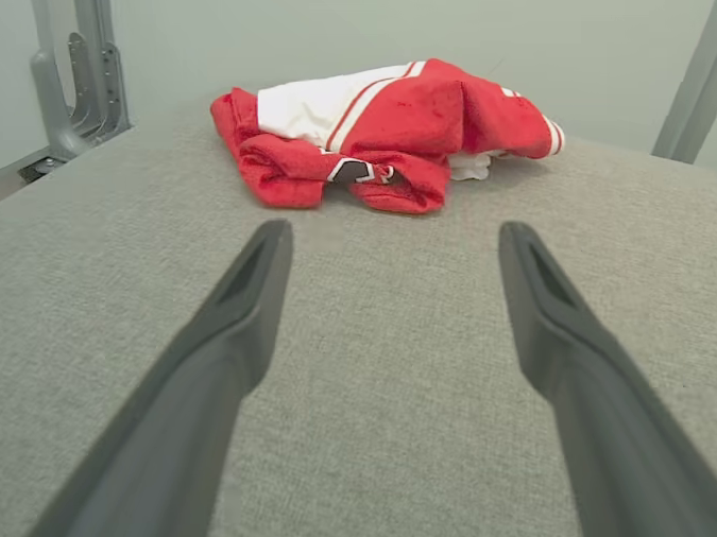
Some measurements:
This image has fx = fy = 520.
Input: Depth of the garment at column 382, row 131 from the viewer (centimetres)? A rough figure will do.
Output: About 31 cm
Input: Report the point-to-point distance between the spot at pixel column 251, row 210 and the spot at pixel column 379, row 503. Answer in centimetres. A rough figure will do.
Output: About 18 cm
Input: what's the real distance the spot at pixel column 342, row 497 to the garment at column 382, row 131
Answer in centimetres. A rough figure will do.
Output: About 20 cm
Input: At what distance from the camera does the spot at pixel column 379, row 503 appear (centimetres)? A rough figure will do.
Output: About 19 cm
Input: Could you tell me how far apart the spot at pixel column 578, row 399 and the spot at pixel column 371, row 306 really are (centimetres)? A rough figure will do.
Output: About 19 cm
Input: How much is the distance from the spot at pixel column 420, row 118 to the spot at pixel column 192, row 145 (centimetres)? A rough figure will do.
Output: About 17 cm
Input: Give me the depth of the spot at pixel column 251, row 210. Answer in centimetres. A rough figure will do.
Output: About 31 cm
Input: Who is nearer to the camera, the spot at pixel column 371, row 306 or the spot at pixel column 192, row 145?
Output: The spot at pixel column 371, row 306
